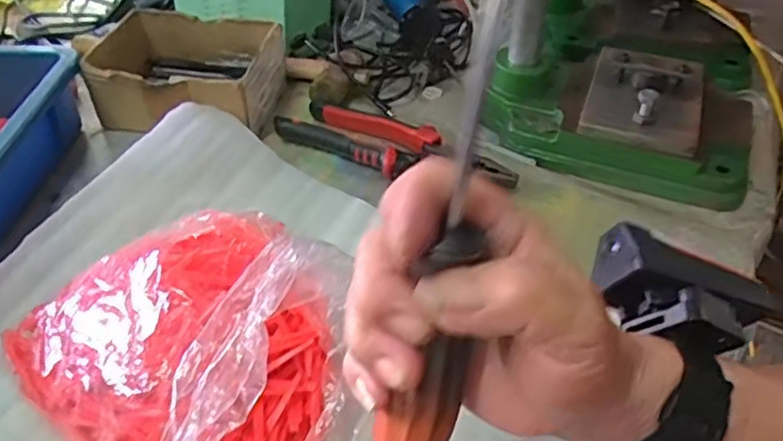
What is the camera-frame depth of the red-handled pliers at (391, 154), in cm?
59.1
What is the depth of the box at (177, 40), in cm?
65.0
